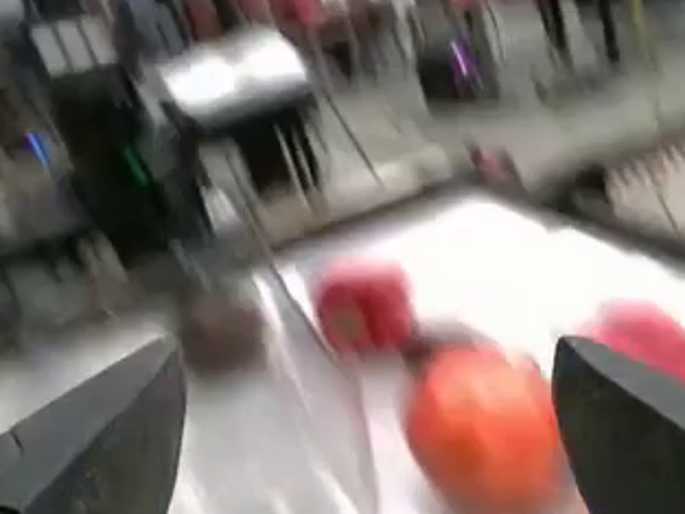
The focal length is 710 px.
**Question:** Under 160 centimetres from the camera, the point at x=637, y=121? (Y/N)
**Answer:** N.

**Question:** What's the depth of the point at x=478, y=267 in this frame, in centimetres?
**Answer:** 64.0 centimetres.

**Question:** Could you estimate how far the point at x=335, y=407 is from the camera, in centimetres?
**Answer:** 48.2 centimetres.

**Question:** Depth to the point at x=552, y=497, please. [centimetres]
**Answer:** 35.4 centimetres.

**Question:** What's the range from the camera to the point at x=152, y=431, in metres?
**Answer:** 0.088 metres.

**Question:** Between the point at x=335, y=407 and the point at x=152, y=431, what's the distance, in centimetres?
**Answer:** 40.3 centimetres.

